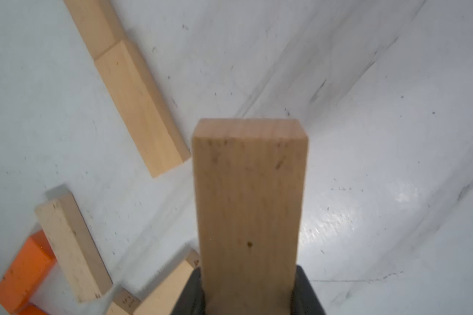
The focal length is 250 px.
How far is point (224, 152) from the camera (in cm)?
6.6
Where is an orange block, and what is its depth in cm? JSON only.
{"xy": [32, 264], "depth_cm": 22.2}
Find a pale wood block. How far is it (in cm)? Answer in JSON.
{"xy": [59, 215], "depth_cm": 20.5}
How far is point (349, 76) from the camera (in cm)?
15.6
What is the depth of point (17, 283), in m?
0.231
